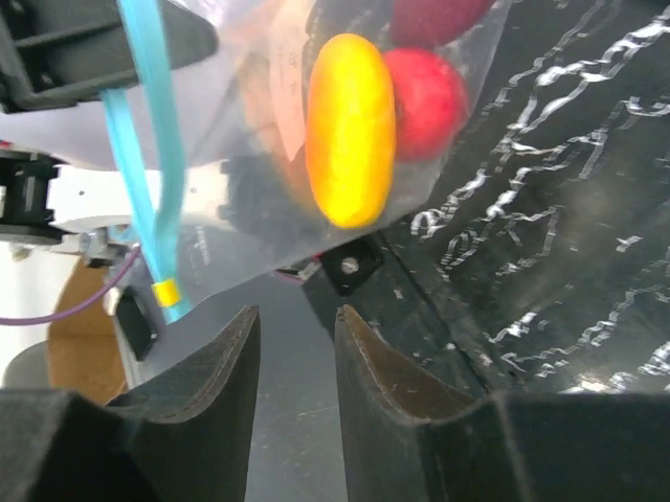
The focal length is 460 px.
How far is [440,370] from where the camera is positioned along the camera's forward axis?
1.437ft

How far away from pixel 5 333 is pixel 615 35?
2.419 metres

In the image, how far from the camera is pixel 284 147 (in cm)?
21.3

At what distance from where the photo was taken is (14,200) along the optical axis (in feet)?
1.452

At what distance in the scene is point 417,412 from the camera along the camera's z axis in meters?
0.040

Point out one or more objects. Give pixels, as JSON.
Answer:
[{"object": "bag", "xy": [255, 177]}, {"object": "zipper", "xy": [169, 146]}]

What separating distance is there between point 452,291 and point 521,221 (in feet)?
0.291

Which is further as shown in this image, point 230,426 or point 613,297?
point 613,297

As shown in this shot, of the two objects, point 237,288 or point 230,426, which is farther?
point 237,288

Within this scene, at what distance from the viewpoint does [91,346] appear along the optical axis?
1.269 m

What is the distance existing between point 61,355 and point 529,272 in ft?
4.169

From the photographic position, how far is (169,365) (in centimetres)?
74.4

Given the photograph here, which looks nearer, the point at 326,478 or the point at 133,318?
the point at 326,478

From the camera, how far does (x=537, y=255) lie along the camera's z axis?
0.396 metres

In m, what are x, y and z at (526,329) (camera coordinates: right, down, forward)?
(0.160, 0.067, 0.393)

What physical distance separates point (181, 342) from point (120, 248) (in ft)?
1.011

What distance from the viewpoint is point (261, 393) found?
1.933 ft

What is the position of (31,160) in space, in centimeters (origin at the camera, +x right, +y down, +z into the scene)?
(-31.5, -9.4, 44.8)
